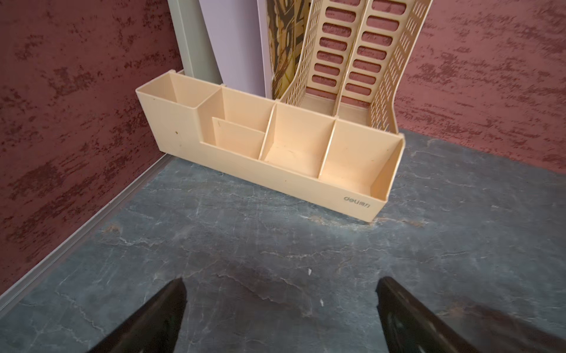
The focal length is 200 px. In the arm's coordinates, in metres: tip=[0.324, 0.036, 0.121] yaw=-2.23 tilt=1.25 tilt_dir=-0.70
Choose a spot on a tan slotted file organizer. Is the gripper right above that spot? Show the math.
Tan slotted file organizer: pixel (319, 148)
Going straight down, the gripper lands at: (264, 332)
Gap right in the image ≈ 0.063 m
Gap up in the image ≈ 0.190 m
Image right, in the arm's axes = (cos(yaw), sin(yaw)) = (cos(-2.23), sin(-2.23)) = (-0.612, -0.790)
Image up, in the arm's axes = (-sin(yaw), cos(yaw)) = (0.790, -0.612)
Move = gap right × image right + gap up × image up = 0.063 × (-0.612, -0.790) + 0.190 × (0.790, -0.612) = (0.112, -0.166) m
Goal = tip + move = (0.324, 0.036) + (0.112, -0.166) = (0.436, -0.130) m
Length of the move = √(0.112² + (-0.166)²) = 0.200 m
Lined up (within 0.02 m)? 0.200 ≥ 0.02, so no
